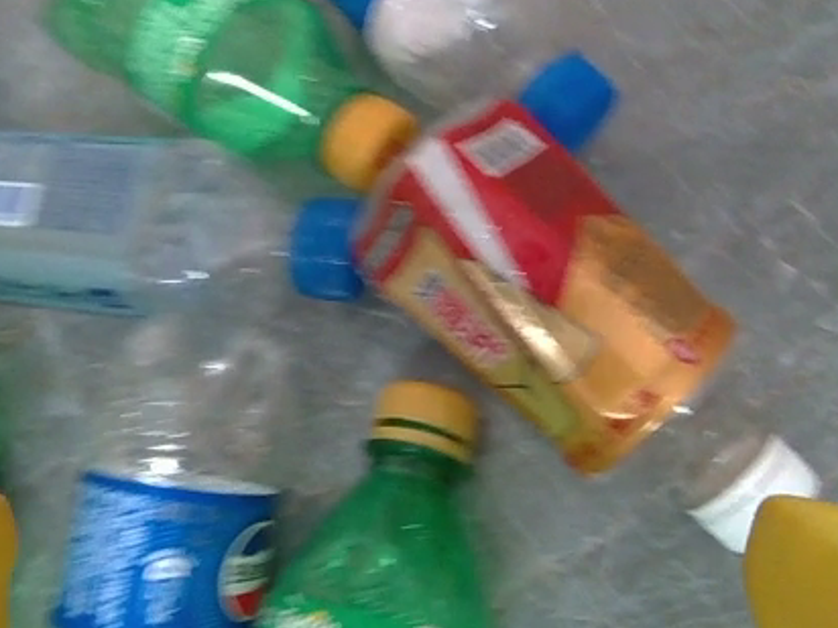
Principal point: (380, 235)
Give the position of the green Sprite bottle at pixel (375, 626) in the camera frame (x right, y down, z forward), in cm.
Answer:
(-0.1, 9.1, 18.4)
